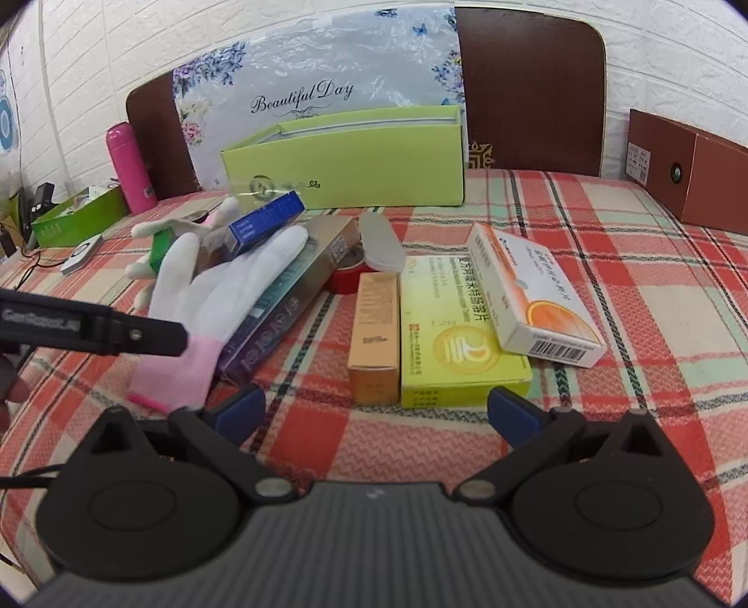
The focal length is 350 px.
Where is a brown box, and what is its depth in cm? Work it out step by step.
Position in the image: (375, 338)
Endpoints: (351, 339), (399, 339)
Span in the image = 399 − 351 = 48 px
True span ≈ 2.4 cm
Depth = focal length × true span / span in the image = 350 × 2.4 / 48 = 17.5 cm
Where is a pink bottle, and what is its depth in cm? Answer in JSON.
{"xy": [141, 199], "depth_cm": 56.4}
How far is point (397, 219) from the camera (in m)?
0.346
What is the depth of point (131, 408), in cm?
18.3
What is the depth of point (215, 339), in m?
0.187
